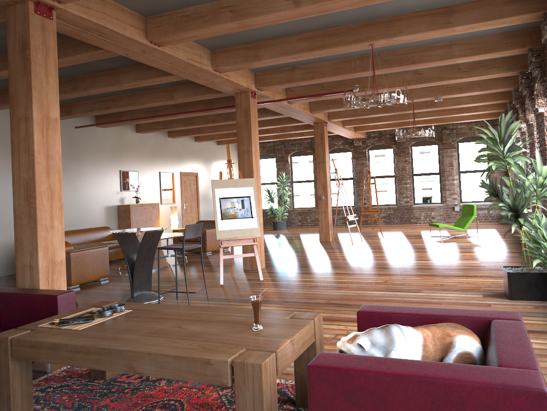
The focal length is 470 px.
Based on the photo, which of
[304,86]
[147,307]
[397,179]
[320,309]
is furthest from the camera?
[397,179]

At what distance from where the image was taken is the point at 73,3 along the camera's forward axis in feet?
14.6

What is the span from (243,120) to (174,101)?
1.60 meters

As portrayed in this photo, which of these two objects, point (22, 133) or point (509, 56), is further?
point (509, 56)

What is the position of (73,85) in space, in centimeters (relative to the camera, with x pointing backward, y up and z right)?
(-780, 161, -330)

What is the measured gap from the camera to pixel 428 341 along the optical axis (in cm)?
225

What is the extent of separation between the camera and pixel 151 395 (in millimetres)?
3092

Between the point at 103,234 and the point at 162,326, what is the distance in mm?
8826

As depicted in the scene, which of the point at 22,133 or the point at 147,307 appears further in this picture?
the point at 22,133

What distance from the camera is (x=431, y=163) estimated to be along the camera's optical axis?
1596 centimetres

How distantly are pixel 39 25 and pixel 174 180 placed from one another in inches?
402

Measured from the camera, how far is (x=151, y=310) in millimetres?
3198

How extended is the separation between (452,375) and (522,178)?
14.4 feet

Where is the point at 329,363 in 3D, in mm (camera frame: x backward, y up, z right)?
(-1930, -731, 228)

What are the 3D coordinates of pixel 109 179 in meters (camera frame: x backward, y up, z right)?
(-11.75, 0.11, -4.06)

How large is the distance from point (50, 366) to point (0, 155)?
660cm

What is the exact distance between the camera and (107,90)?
7.73 meters

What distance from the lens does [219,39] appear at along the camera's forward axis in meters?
6.32

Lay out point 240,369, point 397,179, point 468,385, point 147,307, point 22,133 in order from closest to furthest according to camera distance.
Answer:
point 468,385
point 240,369
point 147,307
point 22,133
point 397,179

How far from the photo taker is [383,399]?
1797 mm

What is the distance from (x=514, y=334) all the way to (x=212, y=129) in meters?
11.9

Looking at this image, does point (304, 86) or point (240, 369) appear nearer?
point (240, 369)

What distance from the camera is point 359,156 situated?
54.9 ft
